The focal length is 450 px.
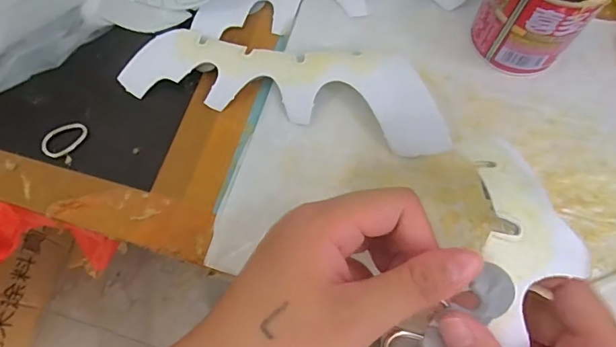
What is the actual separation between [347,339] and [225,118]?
0.603 ft

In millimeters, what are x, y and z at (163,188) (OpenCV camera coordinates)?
(-91, 10, 288)

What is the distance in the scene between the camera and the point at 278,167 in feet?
0.948

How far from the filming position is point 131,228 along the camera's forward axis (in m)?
0.277

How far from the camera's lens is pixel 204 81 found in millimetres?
314

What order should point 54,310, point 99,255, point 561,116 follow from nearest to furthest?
point 561,116
point 99,255
point 54,310

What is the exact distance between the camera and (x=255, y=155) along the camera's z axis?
0.961 feet

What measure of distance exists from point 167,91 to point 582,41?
30.2 centimetres

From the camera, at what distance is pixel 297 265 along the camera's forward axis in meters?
0.178

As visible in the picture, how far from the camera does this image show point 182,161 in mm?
295

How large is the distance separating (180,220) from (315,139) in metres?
0.100

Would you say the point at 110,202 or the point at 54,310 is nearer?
the point at 110,202

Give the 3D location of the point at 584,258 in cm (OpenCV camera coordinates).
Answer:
(12.2, 3.8, 20.1)

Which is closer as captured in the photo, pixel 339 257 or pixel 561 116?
pixel 339 257

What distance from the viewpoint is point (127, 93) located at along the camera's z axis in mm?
308

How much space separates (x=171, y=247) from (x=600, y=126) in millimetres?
290

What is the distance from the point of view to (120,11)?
0.340m

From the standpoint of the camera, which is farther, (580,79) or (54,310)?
(54,310)

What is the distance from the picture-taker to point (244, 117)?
305mm

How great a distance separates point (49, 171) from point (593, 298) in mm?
311

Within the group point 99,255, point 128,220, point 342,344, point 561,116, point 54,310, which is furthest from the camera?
point 54,310

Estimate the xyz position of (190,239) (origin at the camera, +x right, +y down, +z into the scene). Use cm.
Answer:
(-7.1, 4.0, 27.5)

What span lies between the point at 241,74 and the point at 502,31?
174 millimetres
